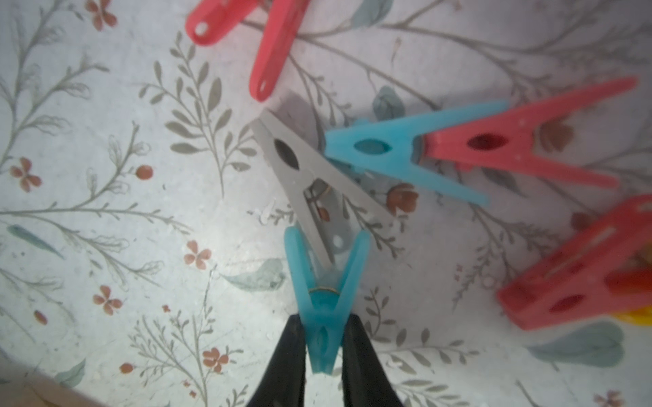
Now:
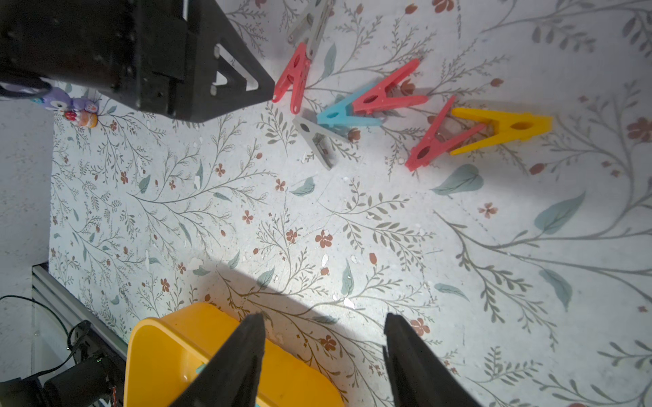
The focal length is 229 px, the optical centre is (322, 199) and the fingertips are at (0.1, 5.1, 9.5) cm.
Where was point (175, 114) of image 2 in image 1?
out of view
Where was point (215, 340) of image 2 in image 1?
out of view
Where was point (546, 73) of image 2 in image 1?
out of view
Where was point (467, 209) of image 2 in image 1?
[575, 390]
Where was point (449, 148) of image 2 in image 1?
[622, 312]
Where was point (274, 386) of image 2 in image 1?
out of view
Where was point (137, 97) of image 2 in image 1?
out of view
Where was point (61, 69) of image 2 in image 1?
out of view
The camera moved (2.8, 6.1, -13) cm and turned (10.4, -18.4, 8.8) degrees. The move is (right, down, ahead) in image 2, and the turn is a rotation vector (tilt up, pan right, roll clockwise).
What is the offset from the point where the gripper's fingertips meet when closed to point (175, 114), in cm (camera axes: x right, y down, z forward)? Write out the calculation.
Same point in image 1: out of view, so can't triangulate
Depth by eye ≈ 13.6 cm
Right of the camera ≈ -8.8 cm
Down from the camera ≈ -4.8 cm
From the fingertips = (right, down, depth) − fingertips = (-8.8, -4.8, 13.6) − (0.1, 5.1, 9.5) = (-8.9, -9.9, 4.1) cm
If I closed now, would that point be between the fingertips? no
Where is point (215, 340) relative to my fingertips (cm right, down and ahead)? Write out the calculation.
Same point in image 1: out of view, so can't triangulate
Depth by eye ≈ 22.3 cm
Right of the camera ≈ -10.5 cm
Down from the camera ≈ 12.9 cm
From the fingertips = (right, down, depth) − fingertips = (-10.5, 12.9, 22.3) − (0.1, 5.1, 9.5) = (-10.6, 7.8, 12.8) cm
If I closed now, would that point be between the fingertips? no
